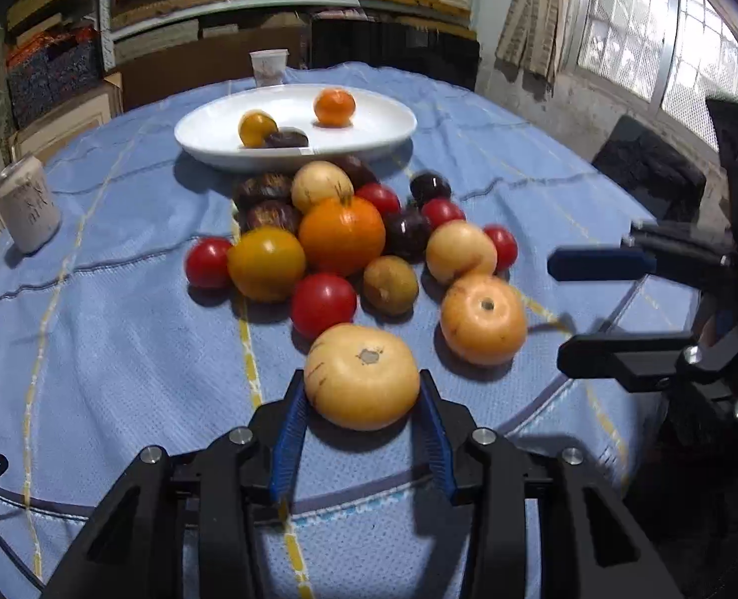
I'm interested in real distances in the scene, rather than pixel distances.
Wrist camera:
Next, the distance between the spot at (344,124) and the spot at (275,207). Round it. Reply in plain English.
Close to 8 in.

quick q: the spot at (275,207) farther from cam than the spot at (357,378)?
Yep

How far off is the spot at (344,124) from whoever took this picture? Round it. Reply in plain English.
Somewhere near 12 in.

